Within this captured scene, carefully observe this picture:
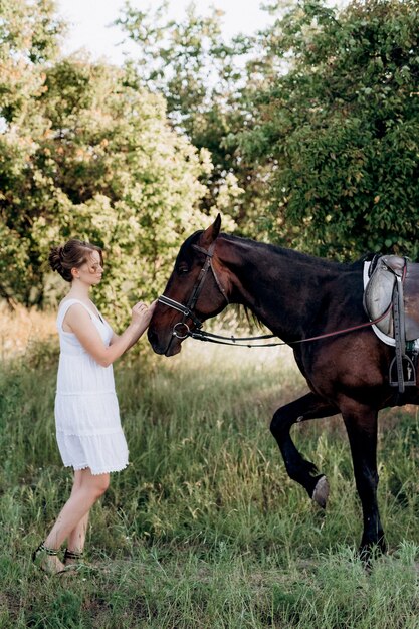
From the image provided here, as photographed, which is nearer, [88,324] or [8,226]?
[88,324]

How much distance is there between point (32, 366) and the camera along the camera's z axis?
9.56 metres

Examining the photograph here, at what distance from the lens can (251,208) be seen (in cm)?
1470

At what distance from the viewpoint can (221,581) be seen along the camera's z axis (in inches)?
163

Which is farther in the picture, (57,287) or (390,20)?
(57,287)

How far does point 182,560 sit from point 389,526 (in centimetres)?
157

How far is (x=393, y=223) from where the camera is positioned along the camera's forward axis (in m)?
6.45

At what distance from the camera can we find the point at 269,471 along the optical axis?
6.29 m

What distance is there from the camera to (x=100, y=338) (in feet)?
14.3

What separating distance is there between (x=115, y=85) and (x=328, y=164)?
24.7ft

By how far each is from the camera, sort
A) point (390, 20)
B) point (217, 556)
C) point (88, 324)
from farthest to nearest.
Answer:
point (390, 20) > point (217, 556) > point (88, 324)

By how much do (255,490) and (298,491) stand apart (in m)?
0.35

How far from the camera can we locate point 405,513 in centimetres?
563

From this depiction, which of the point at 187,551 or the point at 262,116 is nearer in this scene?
the point at 187,551

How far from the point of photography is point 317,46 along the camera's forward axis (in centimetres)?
715

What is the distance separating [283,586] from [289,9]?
1279 cm

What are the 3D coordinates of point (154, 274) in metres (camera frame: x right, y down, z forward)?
(-0.82, -0.59, 10.96)

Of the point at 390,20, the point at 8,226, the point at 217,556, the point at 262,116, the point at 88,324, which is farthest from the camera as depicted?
the point at 8,226

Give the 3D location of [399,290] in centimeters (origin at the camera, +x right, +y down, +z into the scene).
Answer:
(116, -14, 453)

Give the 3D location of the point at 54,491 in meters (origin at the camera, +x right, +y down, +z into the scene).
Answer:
(-1.24, 1.42, 5.91)

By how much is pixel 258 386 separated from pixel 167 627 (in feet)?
16.5

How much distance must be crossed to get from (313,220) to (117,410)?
2980mm

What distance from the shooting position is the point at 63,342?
174 inches
